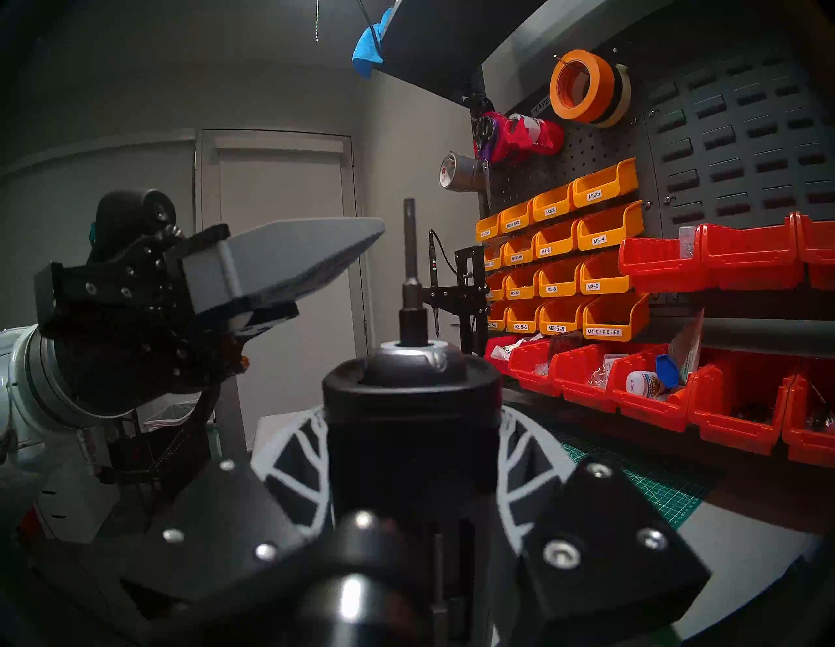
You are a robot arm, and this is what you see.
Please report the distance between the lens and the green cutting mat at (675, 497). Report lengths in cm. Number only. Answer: 31.4
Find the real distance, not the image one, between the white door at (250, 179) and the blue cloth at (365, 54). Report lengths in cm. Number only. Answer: 172.4
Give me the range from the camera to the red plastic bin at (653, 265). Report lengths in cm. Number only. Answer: 34.6
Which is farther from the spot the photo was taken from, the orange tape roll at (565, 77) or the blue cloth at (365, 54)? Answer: blue cloth
